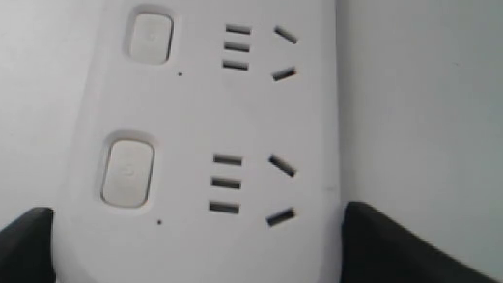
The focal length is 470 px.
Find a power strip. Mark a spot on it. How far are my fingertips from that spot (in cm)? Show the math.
Where the fingertips would meet: pixel (199, 258), depth ≈ 12.0 cm
Power strip: pixel (198, 215), depth ≈ 11.3 cm
Ahead = object depth − fingertip depth = 11.3 − 12.0 = -0.7 cm
Right of the fingertips ≈ 0.0 cm
Down from the fingertips ≈ -1.2 cm
Straight-line distance = √(ahead² + right² + down²) = √((-0.7)² + 0.0² + (-1.2)²) = 1.4 cm
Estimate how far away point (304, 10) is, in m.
0.146
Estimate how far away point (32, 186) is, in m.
0.145
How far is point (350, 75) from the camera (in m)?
0.172
